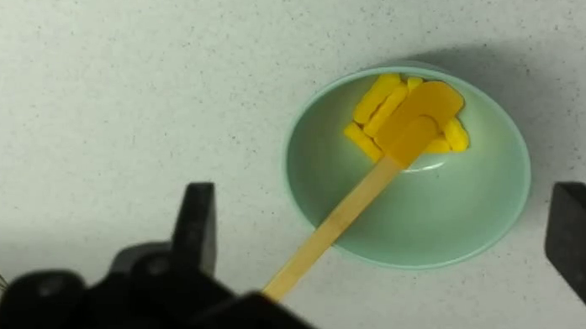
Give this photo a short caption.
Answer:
Spatula and yellow pieces in a bowl
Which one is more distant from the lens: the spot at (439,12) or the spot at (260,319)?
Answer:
I think the spot at (439,12).
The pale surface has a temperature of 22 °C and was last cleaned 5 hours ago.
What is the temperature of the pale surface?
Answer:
The pale surface has a temperature of 22 °C.
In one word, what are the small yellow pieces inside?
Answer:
Bowl
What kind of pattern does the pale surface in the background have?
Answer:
It is covered in fine speckles.
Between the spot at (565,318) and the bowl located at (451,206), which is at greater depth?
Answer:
The spot at (565,318) sits farther back.
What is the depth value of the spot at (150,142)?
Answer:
58 cm from the camera.
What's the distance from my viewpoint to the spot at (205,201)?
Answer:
Depth: 14 cm.
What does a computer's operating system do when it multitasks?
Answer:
It shares the processor's time among several programs so they seem to run at once.
